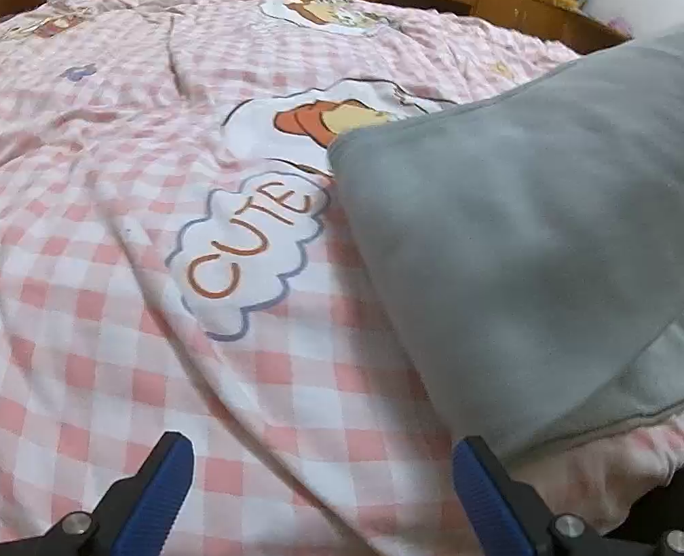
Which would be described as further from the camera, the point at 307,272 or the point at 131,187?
the point at 131,187

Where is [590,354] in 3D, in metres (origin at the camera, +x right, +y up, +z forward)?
(0.104, -0.029, 0.149)

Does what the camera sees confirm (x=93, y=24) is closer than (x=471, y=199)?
No

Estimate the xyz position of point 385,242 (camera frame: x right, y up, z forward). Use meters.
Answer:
(0.021, 0.017, 0.202)

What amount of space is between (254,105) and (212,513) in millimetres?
399

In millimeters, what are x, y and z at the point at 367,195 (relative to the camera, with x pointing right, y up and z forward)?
(13, 43, 215)

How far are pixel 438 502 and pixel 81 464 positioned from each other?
160mm

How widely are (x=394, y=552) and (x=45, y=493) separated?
158 mm

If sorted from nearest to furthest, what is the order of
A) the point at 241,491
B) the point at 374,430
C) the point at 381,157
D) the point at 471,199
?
the point at 241,491 < the point at 374,430 < the point at 471,199 < the point at 381,157

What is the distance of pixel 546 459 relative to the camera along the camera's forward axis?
0.17m

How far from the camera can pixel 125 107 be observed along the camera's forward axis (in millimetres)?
393

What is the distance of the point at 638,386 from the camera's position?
0.21 m

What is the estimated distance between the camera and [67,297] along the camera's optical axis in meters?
0.18

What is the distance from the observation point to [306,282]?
20.4cm

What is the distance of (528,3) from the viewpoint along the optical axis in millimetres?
1907

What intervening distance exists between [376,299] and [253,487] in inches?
4.26

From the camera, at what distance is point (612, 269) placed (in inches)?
6.12

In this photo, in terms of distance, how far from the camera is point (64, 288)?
184 millimetres

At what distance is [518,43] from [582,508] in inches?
39.22

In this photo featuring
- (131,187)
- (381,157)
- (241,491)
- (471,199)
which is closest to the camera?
(241,491)

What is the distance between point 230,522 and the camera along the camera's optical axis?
142 millimetres

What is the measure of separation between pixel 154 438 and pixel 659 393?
1.007 feet

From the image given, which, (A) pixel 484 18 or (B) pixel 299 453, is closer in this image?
(B) pixel 299 453
